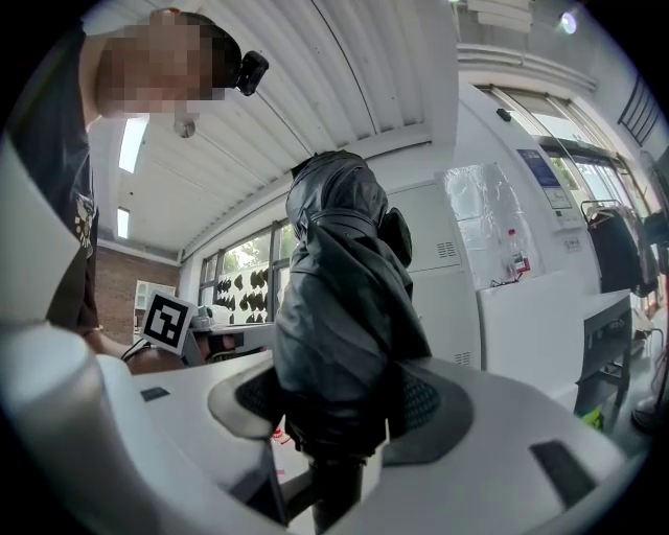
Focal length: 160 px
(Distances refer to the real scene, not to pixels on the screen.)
distance the spot at pixel [220, 189] to the spot at pixel [285, 147] = 116 cm.
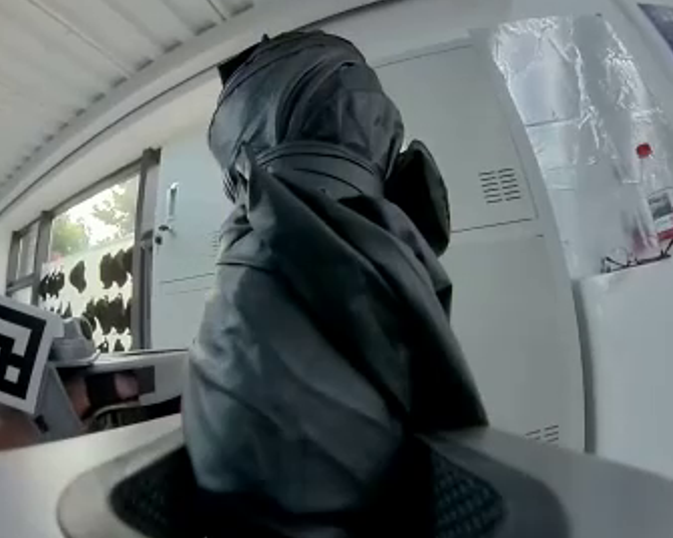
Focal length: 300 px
distance the spot at pixel [404, 65] to the spot at pixel [145, 189] = 184 cm.
